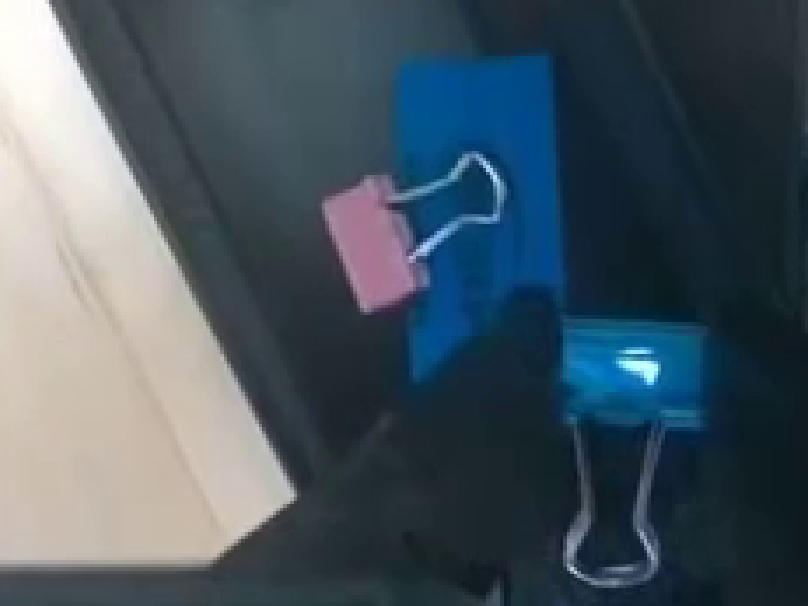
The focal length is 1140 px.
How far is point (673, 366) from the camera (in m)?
0.104
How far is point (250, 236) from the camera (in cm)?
14.5
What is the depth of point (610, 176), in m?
0.149
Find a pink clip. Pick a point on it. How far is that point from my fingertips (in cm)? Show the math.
Where the fingertips would meet: pixel (623, 380), depth ≈ 10.9 cm
Pink clip: pixel (369, 232), depth ≈ 14.3 cm
Forward = object depth − fingertip depth = 14.3 − 10.9 = 3.4 cm
Right of the fingertips ≈ -2.9 cm
Down from the fingertips ≈ -1.3 cm
Total distance = √(forward² + right² + down²) = √(3.4² + (-2.9)² + (-1.3)²) = 4.7 cm
